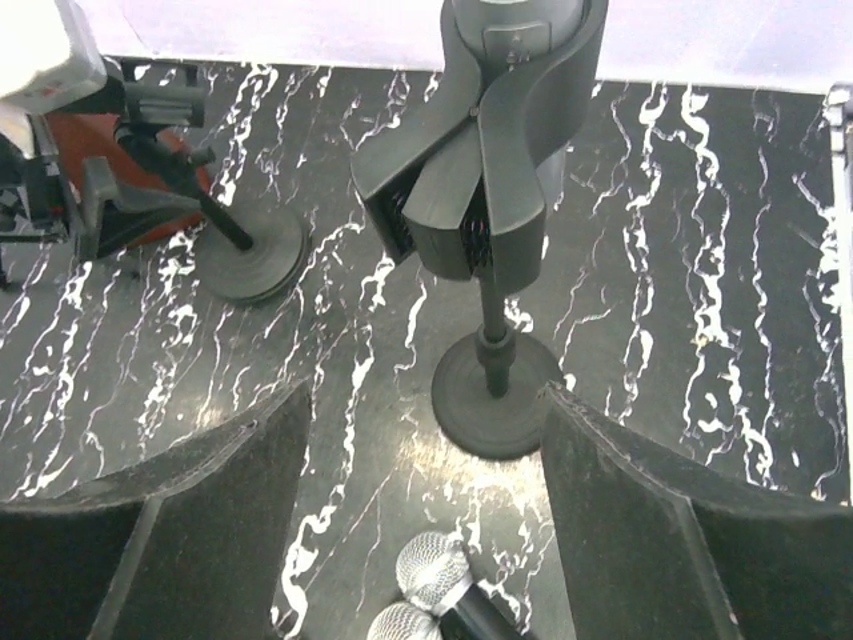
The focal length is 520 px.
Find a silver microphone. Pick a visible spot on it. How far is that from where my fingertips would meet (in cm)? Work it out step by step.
Where the fingertips would meet: at (421, 395), depth ≈ 14.9 cm
Silver microphone: at (401, 620), depth ≈ 35.3 cm
Forward = object depth - fingertip depth = 35.3 - 14.9 = 20.4 cm
Right of the fingertips ≈ -1.6 cm
Down from the fingertips ≈ 18.1 cm
Straight-line distance = √(forward² + right² + down²) = √(20.4² + (-1.6)² + 18.1²) = 27.3 cm
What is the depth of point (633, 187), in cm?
48.8
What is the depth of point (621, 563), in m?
0.085
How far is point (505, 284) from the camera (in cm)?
14.3
